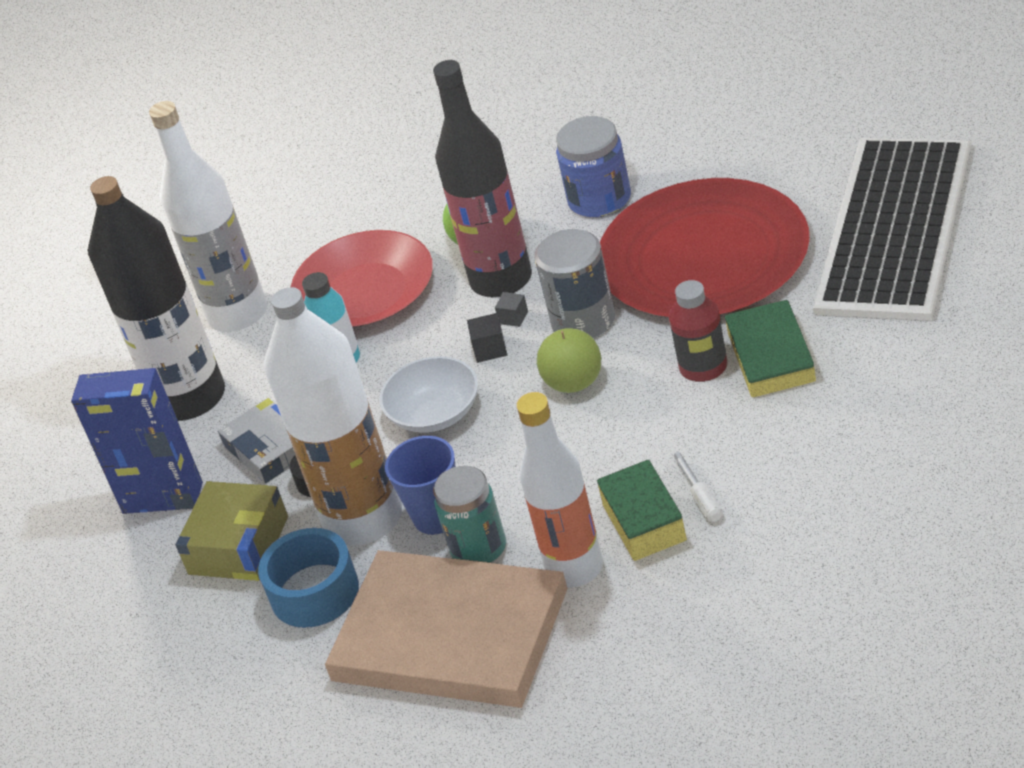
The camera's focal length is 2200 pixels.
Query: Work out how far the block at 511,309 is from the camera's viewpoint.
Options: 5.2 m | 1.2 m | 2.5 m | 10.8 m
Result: 2.5 m
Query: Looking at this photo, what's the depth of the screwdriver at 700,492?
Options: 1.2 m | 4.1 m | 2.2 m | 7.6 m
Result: 2.2 m
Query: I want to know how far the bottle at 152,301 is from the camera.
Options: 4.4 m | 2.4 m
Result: 2.4 m
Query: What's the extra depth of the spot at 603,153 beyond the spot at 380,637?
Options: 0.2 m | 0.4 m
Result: 0.4 m
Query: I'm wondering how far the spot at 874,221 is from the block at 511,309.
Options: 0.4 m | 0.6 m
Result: 0.4 m
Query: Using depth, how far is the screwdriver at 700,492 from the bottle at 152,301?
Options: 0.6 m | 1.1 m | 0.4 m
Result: 0.6 m
